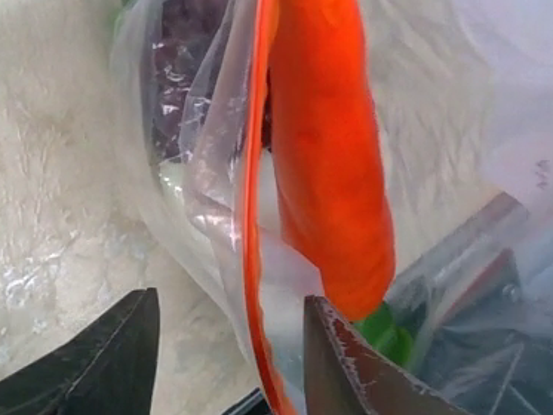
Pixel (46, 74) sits 10.7 inches from the camera.
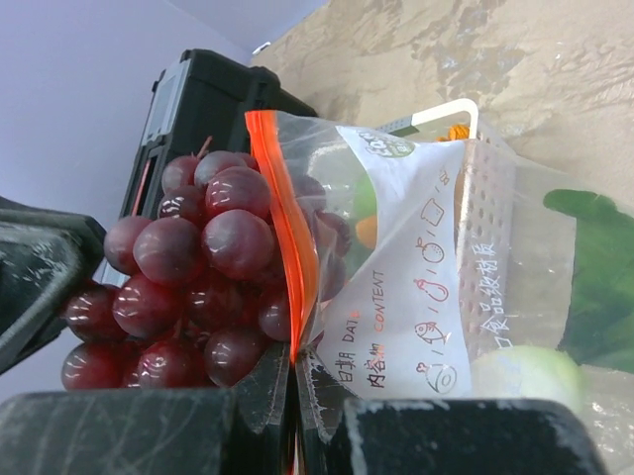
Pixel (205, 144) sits 20.7 inches from the camera.
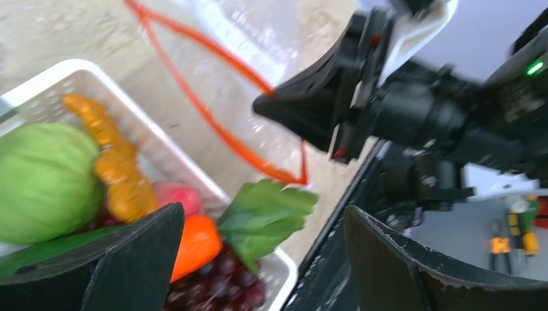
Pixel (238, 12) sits 17.1 inches from the camera.
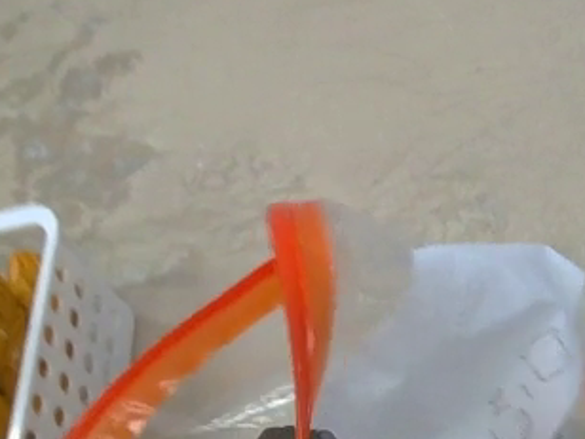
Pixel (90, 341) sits 14.2 inches from the camera.
